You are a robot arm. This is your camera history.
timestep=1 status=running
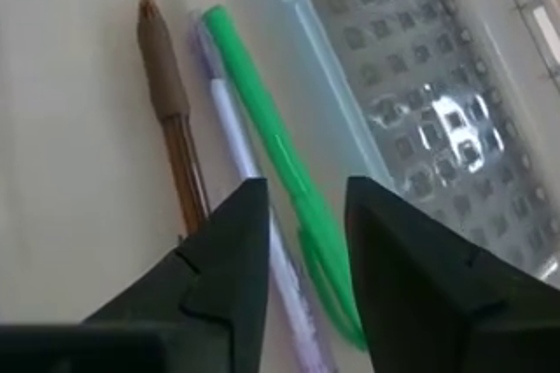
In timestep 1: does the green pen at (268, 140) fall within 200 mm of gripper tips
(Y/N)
Y

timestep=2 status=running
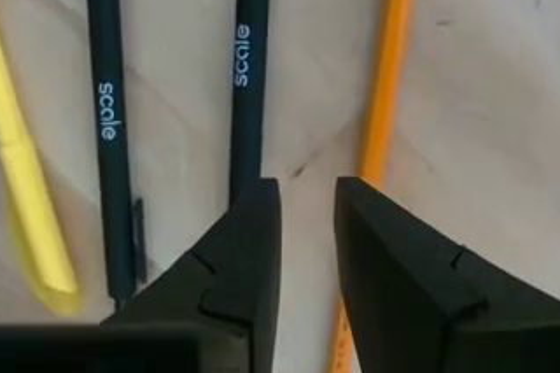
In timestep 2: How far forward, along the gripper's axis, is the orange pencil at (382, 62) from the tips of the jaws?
~68 mm

